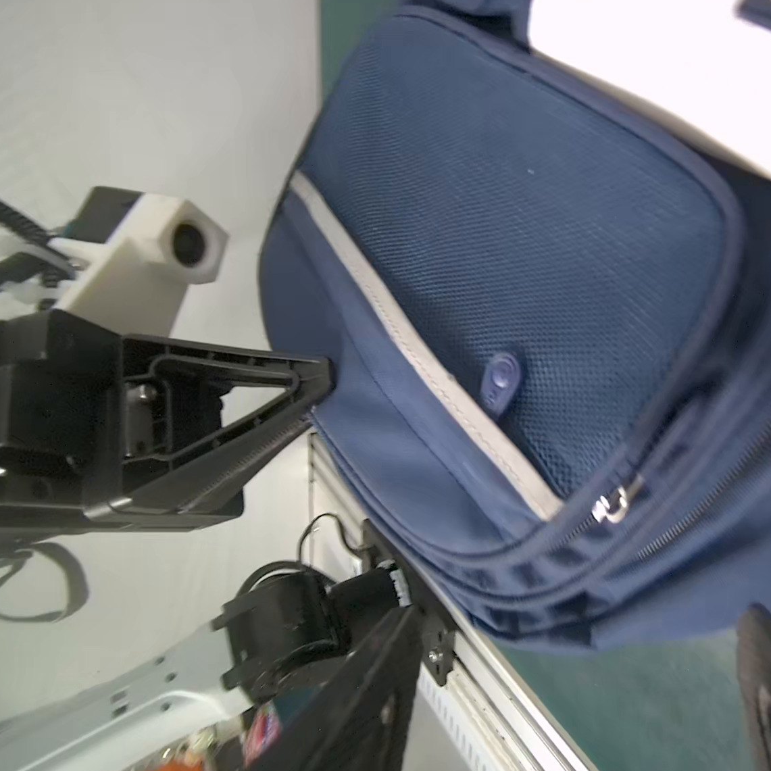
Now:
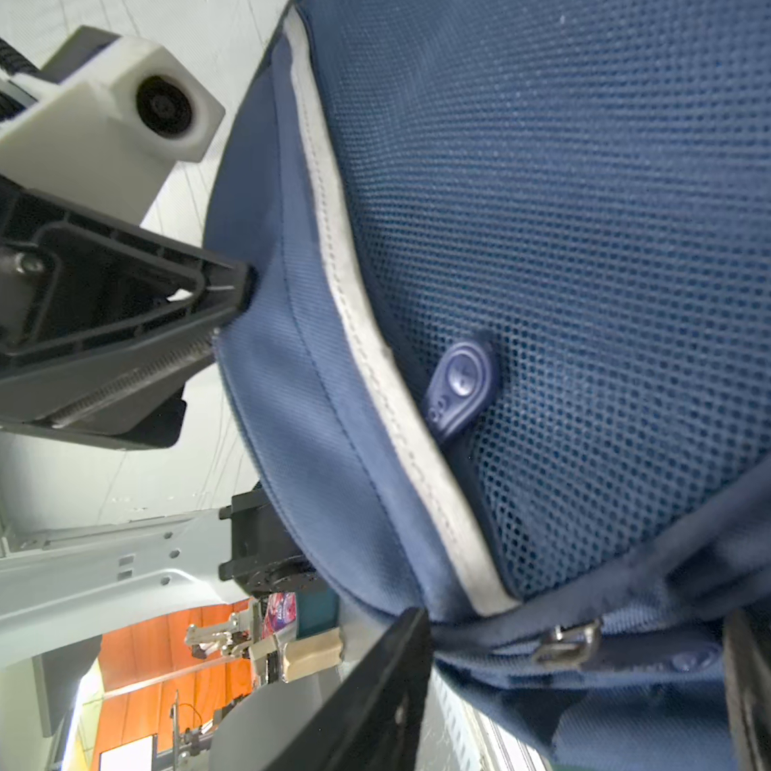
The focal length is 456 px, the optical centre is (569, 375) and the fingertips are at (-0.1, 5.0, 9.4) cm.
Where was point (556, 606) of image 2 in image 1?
[590, 487]
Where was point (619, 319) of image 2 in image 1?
[592, 316]
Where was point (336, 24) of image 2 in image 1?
[344, 181]
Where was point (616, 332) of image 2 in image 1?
[591, 323]
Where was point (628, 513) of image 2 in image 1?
[617, 424]
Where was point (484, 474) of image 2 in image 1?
[527, 432]
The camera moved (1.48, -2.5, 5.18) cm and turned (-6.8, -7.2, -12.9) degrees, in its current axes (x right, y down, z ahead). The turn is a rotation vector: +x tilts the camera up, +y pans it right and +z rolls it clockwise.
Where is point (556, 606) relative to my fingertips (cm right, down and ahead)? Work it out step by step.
Same point in image 1: (590, 487)
Lens distortion: small
Corrected for the turn = (590, 487) rotated by (6.8, 7.2, 12.9) degrees = (627, 440)
Parallax in y = 440 - 606 = -166 px
Pixels from centre = 440 - 375 = 65 px
Depth = (focal length * move down - pixels from centre * move ahead) / parallax = (456 * (-2.5) - 65 * 5.18) / (-166) = (-1140 - 336.7) / (-166) = -1476.7 / (-166) = 8.9 cm
Right of the camera ~ -0.3 cm
Down from the camera ~ 4.2 cm
Offset = (right, down, depth) - fingertips = (-0.3, 4.2, 8.9) - (-0.1, 5.0, 9.4) = (-0.2, -0.8, -0.5) cm
Would the fingertips close on that exact spot? yes
